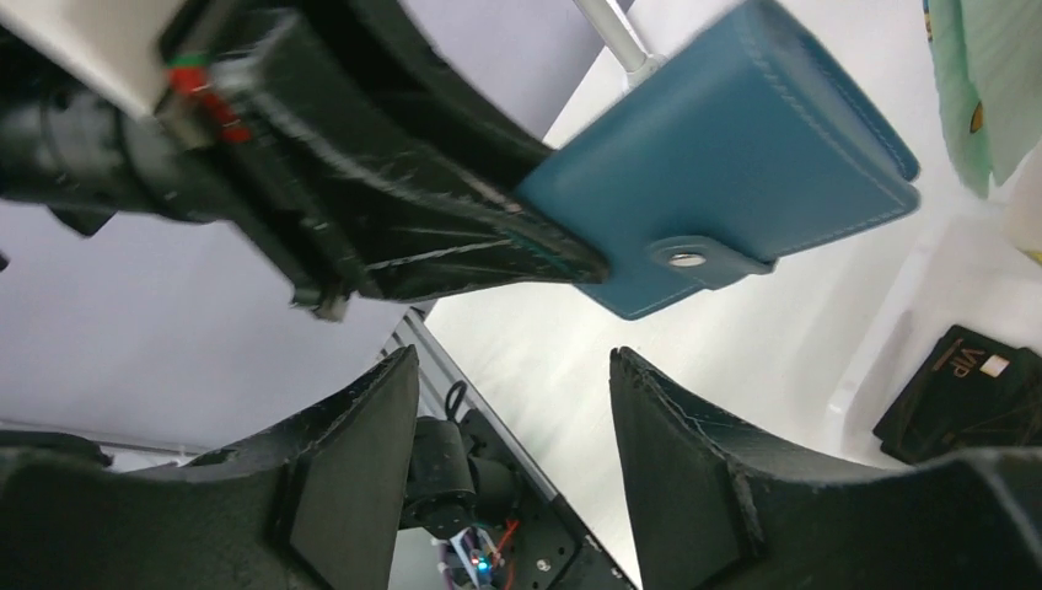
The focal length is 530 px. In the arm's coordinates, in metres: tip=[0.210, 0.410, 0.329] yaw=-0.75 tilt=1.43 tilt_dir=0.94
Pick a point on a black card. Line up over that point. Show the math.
Black card: pixel (971, 387)
Going straight down, the gripper lands at: (813, 488)
Offset right in the picture ≈ 0.104 m
Offset up in the picture ≈ 0.047 m
Picture right, in the arm's axes = (cos(yaw), sin(yaw)) = (cos(-0.75), sin(-0.75)) = (0.732, -0.682)
Picture up, in the arm's axes = (-sin(yaw), cos(yaw)) = (0.682, 0.732)
Move = offset right * picture right + offset up * picture up = 0.104 * (0.732, -0.682) + 0.047 * (0.682, 0.732) = (0.108, -0.037) m
New position = tip + move = (0.210, 0.410) + (0.108, -0.037) = (0.318, 0.373) m
Distance to move = sqrt(0.108^2 + (-0.037)^2) = 0.114 m
Lined up before the move (within 0.02 m)? 0.114 >= 0.02, so no
